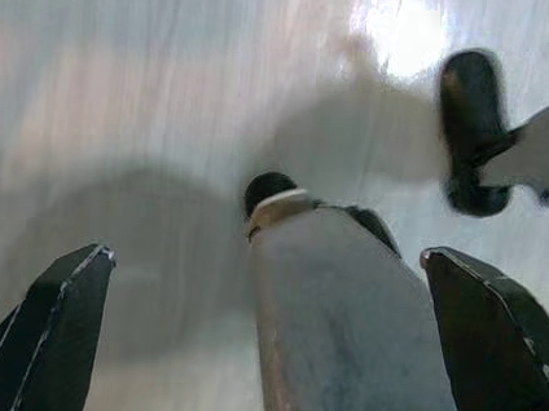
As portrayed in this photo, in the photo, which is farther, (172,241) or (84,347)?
(172,241)

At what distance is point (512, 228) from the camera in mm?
646

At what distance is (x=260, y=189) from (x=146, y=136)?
5.85 inches

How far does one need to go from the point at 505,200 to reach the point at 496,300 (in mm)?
579

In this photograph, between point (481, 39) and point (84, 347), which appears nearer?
point (84, 347)

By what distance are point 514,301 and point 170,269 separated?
57.4 centimetres

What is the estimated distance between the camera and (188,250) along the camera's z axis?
626mm

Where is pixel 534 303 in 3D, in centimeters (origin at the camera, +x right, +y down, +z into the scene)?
(4.0, 1.5, 8.5)

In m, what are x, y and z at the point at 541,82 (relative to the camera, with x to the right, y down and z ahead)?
(0.301, -0.140, 0.614)

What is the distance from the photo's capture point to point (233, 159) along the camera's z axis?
0.608 metres

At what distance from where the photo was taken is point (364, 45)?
593 mm

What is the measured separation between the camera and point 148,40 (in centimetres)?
57.4

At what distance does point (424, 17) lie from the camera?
0.593 m

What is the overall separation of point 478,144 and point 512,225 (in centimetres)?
13.4

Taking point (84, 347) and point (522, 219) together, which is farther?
point (522, 219)

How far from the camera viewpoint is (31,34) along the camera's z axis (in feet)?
1.850

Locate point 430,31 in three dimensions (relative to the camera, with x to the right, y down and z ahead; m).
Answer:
(0.173, -0.195, 0.597)

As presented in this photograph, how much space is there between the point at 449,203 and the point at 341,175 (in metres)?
0.136

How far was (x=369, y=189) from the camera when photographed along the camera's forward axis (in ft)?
2.049

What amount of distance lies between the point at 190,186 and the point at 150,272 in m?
0.116

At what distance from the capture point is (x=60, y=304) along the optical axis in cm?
8.0
